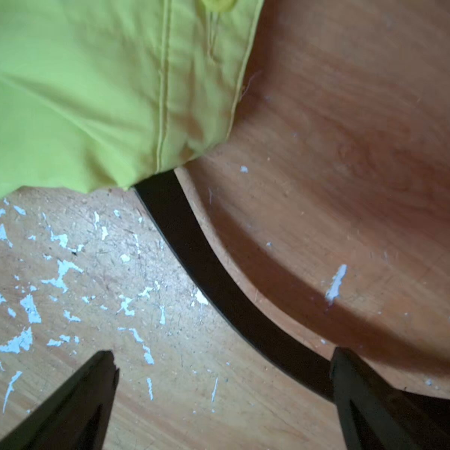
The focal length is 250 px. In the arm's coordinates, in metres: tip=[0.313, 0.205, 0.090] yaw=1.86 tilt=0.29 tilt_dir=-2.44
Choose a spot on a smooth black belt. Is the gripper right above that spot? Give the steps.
Smooth black belt: at (209, 273)
Where the gripper would land: (238, 278)
Offset right in the picture ≈ -0.018 m
Offset up in the picture ≈ 0.006 m
Picture right, in the arm's axes = (cos(yaw), sin(yaw)) = (cos(1.86), sin(1.86)) = (-0.285, 0.958)
Picture up, in the arm's axes = (-sin(yaw), cos(yaw)) = (-0.958, -0.285)
Move = offset right × picture right + offset up × picture up = -0.018 × (-0.285, 0.958) + 0.006 × (-0.958, -0.285) = (-0.001, -0.019) m
New position = tip + move = (0.313, 0.205) + (-0.001, -0.019) = (0.312, 0.186) m
Length of the move = √((-0.001)² + (-0.019)²) = 0.019 m
Lined up (within 0.02 m)? 0.019 < 0.02, so yes
